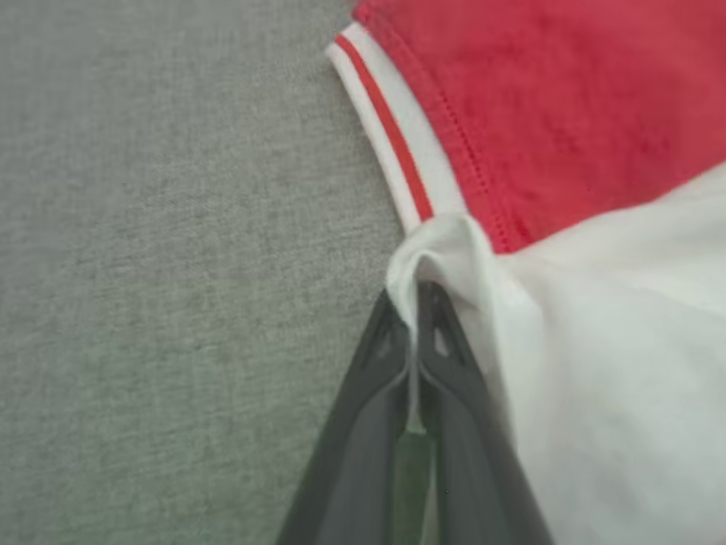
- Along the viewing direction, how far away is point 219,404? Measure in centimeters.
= 9.8
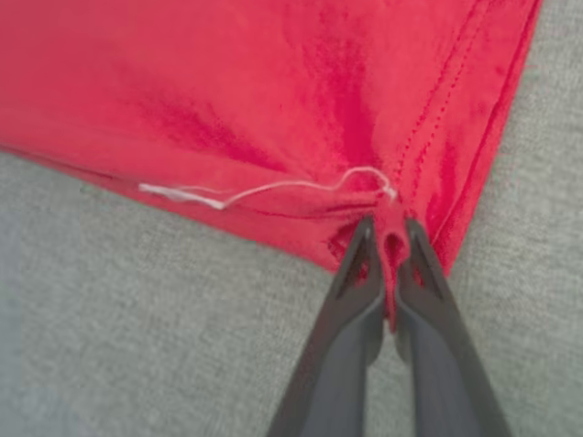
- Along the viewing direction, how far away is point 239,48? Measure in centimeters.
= 14.6
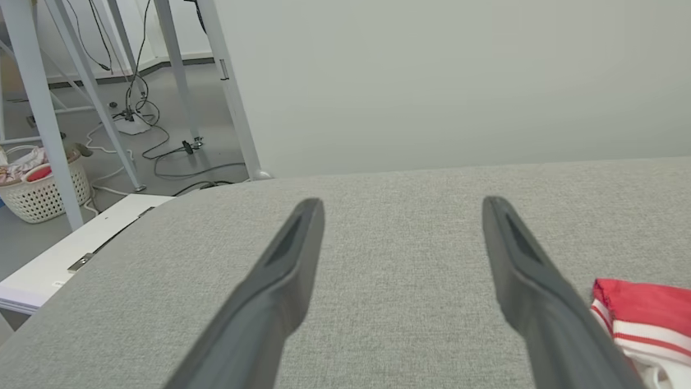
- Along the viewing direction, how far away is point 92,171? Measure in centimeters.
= 156.7
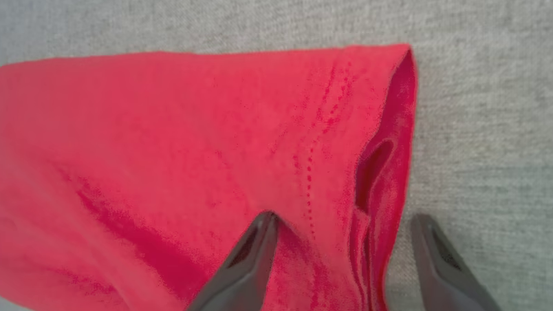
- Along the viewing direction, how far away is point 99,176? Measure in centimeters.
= 16.7
